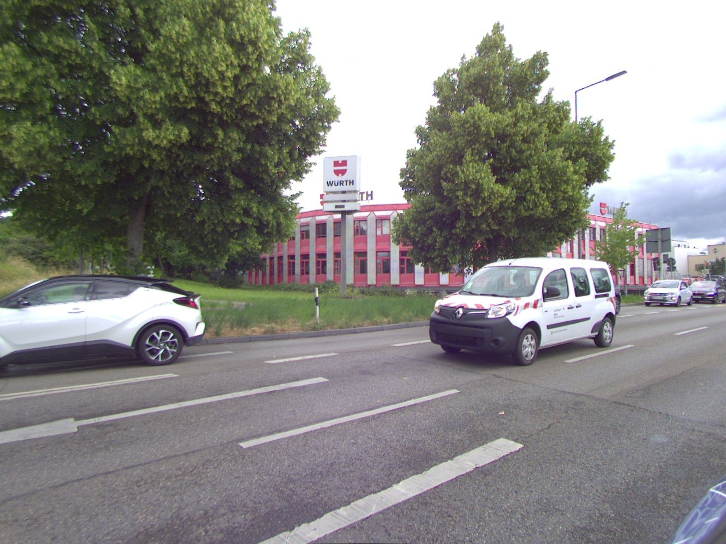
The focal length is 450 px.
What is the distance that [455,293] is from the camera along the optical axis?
8.61 m

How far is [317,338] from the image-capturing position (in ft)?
37.0

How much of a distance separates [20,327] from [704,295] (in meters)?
34.4

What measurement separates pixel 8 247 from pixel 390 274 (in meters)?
29.1

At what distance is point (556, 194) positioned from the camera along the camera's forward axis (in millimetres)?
17158

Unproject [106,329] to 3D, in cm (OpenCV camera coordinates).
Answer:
(-409, 89, 720)

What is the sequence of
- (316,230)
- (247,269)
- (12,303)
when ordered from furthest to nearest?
(247,269) > (316,230) > (12,303)

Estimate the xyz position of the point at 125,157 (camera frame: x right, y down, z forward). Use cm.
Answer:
(-563, -261, 1065)

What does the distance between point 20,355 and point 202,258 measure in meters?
8.04

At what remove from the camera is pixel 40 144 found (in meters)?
8.91

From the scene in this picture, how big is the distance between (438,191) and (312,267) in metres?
25.0

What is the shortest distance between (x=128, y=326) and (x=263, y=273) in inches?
1753

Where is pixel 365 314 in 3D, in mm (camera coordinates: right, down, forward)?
(95, 1248, 13832)

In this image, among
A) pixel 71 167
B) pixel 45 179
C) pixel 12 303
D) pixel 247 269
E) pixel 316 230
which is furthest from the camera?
pixel 247 269

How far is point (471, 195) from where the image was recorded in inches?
646

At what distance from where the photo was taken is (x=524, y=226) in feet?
61.7

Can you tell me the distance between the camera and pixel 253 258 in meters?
44.9

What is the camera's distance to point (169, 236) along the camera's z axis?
1463cm

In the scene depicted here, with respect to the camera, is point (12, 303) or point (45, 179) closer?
point (12, 303)

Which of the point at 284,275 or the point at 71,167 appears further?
the point at 284,275

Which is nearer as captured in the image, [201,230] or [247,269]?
[201,230]

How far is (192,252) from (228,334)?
173 inches

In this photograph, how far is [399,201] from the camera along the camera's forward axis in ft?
132
